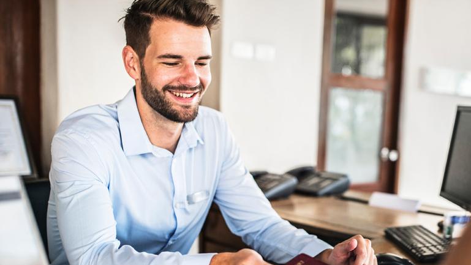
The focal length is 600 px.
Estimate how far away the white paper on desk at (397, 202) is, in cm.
302.0
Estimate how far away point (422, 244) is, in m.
2.08
